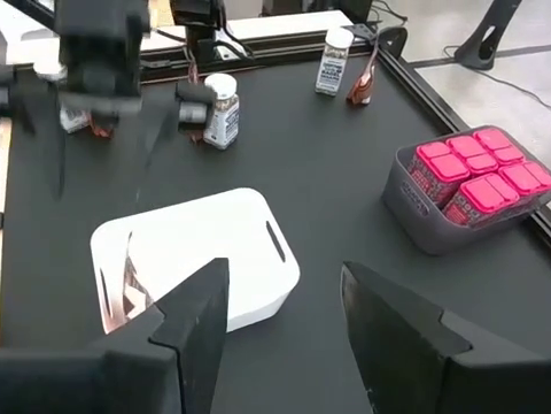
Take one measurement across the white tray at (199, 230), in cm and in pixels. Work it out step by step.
True span ≈ 19.8 cm
Edges: (98, 293), (288, 246)
Apparent span = √((288 − 98)² + (293 − 246)²) = 196 px
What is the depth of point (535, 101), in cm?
223.0
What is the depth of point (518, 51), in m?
2.576
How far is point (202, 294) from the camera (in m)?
0.078
